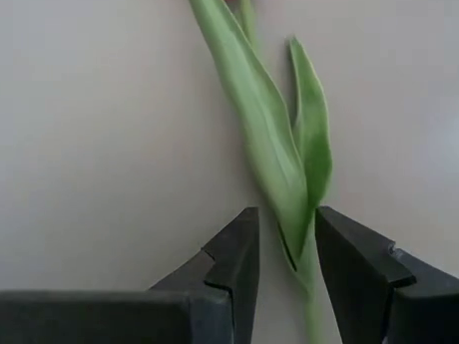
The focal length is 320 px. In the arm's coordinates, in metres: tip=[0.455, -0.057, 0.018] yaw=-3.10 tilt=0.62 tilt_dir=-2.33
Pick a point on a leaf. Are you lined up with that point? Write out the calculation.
Leaf: pixel (248, 86)
Where the gripper would land if lowered straight down: (279, 222)
Gap right in the image ≈ -0.014 m
Gap up in the image ≈ 0.046 m
Image right, in the arm's axes = (cos(yaw), sin(yaw)) = (cos(-3.10), sin(-3.10)) = (-0.999, -0.042)
Image up, in the arm's axes = (-sin(yaw), cos(yaw)) = (0.042, -0.999)
Move = gap right × image right + gap up × image up = -0.014 × (-0.999, -0.042) + 0.046 × (0.042, -0.999) = (0.016, -0.045) m
Goal = tip + move = (0.455, -0.057) + (0.016, -0.045) = (0.471, -0.102) m
Distance to move = √(0.016² + (-0.045)²) = 0.048 m
Lined up (within 0.02 m)? 0.048 ≥ 0.02, so no
